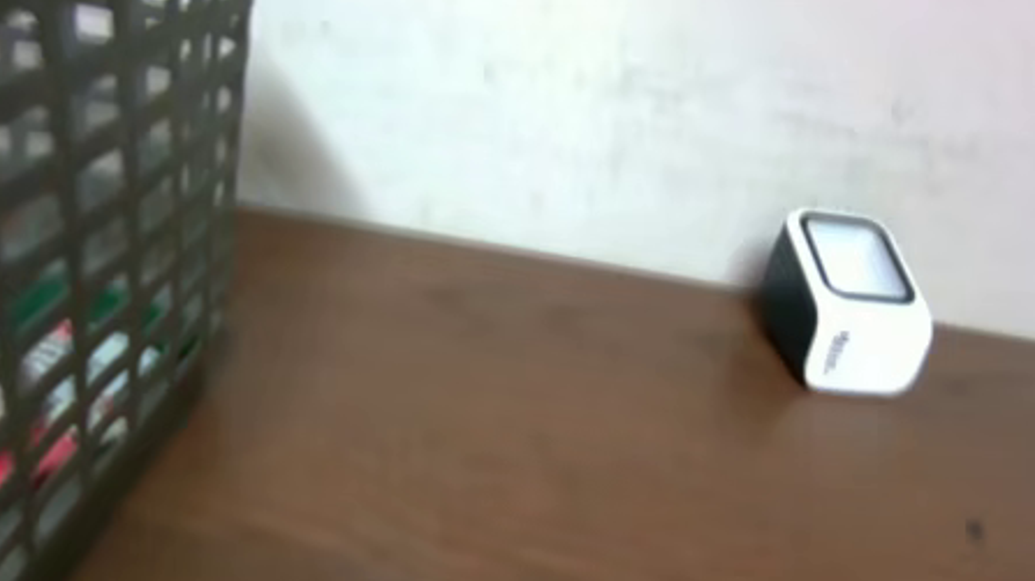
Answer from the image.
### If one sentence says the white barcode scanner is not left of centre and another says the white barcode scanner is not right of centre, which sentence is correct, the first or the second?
the first

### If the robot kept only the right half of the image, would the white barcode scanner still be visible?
yes

